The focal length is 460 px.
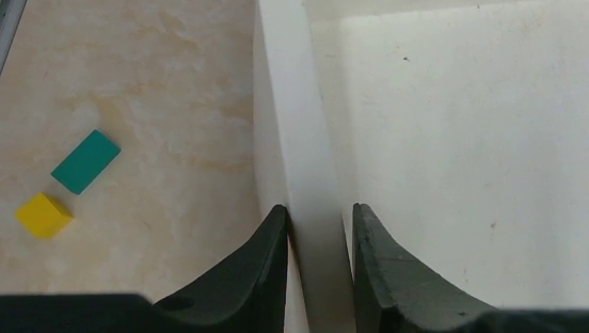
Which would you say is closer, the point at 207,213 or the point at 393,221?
the point at 393,221

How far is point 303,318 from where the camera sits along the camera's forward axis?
0.13 metres

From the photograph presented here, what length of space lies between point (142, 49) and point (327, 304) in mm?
357

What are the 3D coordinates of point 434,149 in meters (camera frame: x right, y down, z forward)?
(0.054, -0.006, 0.174)

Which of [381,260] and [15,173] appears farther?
[15,173]

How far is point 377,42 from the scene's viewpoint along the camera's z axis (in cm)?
17.9

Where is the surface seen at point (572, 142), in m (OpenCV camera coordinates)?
(0.112, -0.010, 0.178)

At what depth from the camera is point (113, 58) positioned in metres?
0.42

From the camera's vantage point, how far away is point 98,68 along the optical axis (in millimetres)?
414

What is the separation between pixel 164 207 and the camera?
1.288 feet

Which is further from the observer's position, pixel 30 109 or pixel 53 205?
pixel 30 109

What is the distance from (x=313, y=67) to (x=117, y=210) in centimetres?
29.6

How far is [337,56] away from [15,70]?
0.35m

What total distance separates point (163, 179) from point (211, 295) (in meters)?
0.33

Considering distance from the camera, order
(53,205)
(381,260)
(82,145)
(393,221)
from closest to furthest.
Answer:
1. (381,260)
2. (393,221)
3. (53,205)
4. (82,145)

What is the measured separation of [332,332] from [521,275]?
8.5cm

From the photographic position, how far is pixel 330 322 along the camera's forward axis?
129 mm

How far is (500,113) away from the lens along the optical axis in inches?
6.98

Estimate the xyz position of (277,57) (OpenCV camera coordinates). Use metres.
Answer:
(-0.005, -0.034, 0.143)

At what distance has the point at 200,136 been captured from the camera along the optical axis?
408mm

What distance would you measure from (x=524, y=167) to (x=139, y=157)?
1.037 ft

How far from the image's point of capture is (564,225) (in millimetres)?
173

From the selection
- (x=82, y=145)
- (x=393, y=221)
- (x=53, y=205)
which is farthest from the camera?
(x=82, y=145)
